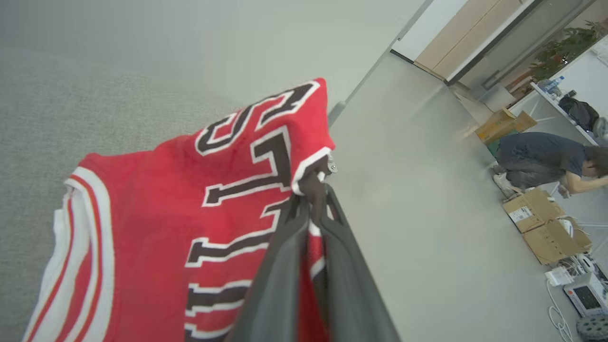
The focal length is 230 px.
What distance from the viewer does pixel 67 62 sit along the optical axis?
10.46 inches

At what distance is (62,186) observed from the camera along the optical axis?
0.615 ft

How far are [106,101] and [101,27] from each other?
1.096 feet

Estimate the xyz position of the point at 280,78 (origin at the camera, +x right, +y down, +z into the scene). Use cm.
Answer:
(-6.5, -26.2, 67.1)

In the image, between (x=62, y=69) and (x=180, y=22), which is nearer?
(x=62, y=69)

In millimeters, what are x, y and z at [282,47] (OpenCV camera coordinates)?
(-51, -315, 601)

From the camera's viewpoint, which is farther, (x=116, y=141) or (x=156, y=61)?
(x=156, y=61)

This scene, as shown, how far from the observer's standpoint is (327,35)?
2.030 ft

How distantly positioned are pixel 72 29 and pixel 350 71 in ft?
2.218

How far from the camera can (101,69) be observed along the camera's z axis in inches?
11.17

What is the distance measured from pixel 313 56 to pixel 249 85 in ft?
0.648

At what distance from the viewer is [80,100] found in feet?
0.786

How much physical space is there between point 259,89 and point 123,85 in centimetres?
42.3

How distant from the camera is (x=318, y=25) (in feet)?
1.930

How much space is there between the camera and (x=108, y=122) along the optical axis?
24.1cm

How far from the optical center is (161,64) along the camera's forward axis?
538mm

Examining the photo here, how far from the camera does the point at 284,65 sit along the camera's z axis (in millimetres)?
644

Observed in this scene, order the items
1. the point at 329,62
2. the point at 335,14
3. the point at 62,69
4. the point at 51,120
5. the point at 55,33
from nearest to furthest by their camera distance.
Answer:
the point at 51,120 → the point at 62,69 → the point at 55,33 → the point at 335,14 → the point at 329,62

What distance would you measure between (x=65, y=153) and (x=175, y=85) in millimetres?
173

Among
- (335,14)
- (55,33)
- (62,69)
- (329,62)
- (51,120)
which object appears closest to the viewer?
(51,120)

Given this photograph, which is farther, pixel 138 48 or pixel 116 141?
pixel 138 48

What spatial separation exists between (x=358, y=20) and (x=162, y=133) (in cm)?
58.3

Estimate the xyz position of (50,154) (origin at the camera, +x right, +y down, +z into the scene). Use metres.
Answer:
(-0.219, -0.013, 0.194)
